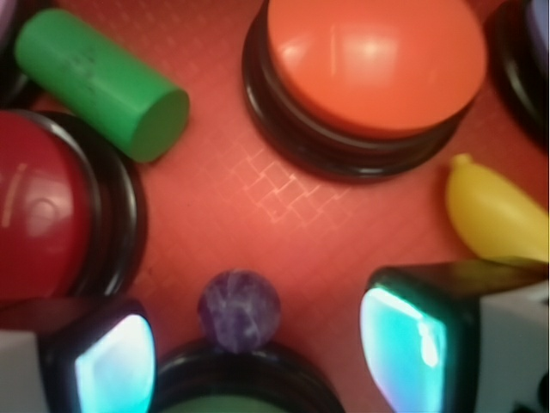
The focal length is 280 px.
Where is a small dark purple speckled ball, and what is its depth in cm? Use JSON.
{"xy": [239, 305], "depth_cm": 8.3}
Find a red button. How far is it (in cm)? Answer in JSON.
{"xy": [376, 68], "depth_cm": 8.0}
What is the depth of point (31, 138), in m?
0.08
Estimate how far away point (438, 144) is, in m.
0.10
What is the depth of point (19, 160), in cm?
7.5
